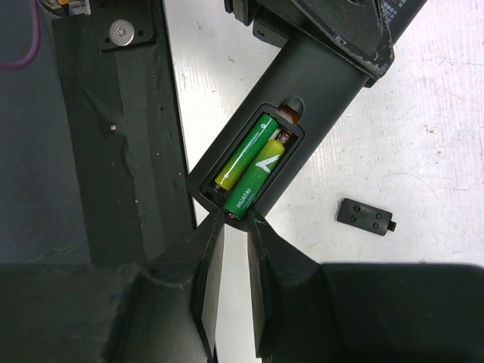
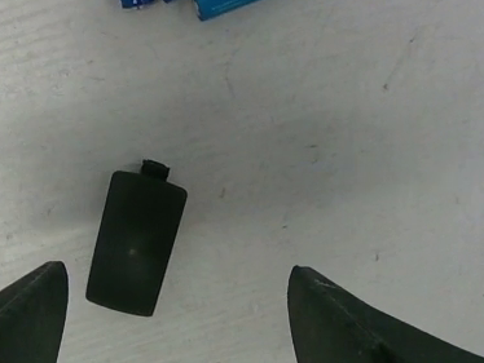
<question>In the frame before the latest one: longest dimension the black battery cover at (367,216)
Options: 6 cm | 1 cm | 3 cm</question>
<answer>6 cm</answer>
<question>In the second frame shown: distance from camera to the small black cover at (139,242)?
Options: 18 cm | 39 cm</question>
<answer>18 cm</answer>
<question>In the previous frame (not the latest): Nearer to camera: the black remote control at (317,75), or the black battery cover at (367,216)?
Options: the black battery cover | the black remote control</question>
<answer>the black remote control</answer>
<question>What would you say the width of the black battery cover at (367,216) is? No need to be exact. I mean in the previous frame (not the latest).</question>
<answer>3 cm.</answer>
